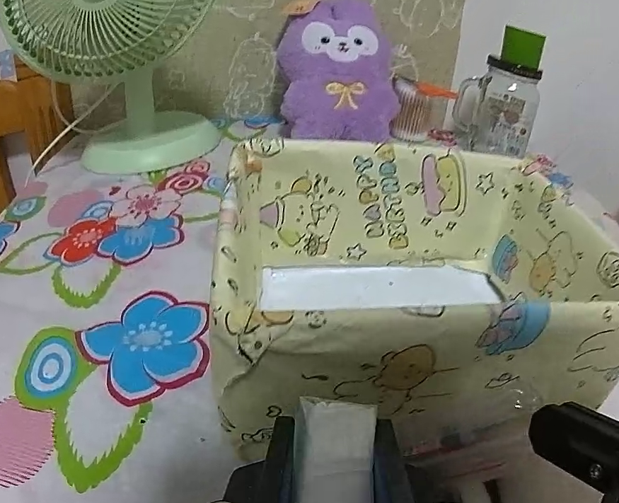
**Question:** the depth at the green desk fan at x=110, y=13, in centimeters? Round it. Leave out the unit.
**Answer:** 31

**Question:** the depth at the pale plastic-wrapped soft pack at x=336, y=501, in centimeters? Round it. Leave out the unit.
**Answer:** 9

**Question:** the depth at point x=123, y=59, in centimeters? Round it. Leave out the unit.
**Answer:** 36

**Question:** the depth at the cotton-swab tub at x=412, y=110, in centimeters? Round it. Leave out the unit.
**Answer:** 54

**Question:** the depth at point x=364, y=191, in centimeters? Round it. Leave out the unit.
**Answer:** 27

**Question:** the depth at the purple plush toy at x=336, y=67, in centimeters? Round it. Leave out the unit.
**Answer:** 47

